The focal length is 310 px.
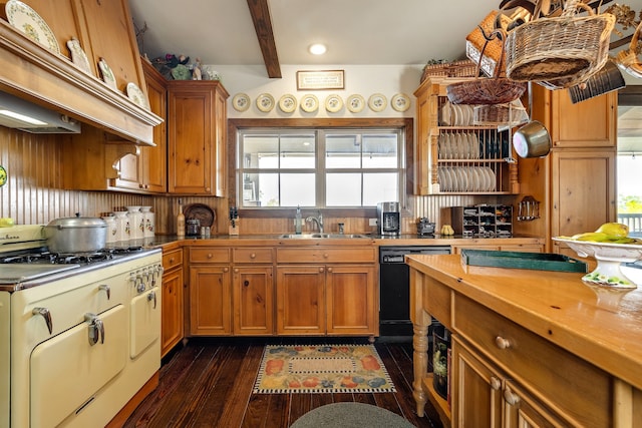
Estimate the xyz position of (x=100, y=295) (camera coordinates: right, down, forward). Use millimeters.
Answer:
(-1080, 399, 1531)

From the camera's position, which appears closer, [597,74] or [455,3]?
[597,74]

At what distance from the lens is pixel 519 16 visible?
130cm

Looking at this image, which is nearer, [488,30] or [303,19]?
[488,30]

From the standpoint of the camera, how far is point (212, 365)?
2416mm

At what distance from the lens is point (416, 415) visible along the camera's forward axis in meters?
1.79

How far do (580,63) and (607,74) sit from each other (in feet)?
1.53

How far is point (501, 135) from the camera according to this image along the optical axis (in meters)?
3.16

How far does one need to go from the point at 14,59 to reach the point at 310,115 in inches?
96.7

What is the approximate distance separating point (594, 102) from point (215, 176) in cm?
344

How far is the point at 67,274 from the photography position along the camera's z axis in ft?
4.33

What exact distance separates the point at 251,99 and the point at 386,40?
150 centimetres

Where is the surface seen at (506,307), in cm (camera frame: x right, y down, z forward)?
(50, 25, 85)

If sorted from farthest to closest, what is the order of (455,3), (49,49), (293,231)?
1. (293,231)
2. (455,3)
3. (49,49)

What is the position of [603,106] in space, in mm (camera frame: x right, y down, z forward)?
(2414, -918, 2668)

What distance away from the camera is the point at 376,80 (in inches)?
134

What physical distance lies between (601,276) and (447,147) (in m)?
2.34

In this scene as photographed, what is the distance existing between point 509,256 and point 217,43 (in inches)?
118

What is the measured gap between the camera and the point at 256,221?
11.1 ft

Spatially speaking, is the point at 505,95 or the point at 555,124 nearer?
the point at 505,95

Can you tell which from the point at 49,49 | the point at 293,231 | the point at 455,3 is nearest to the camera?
the point at 49,49

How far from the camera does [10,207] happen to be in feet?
5.99

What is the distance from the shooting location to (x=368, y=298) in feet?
9.08
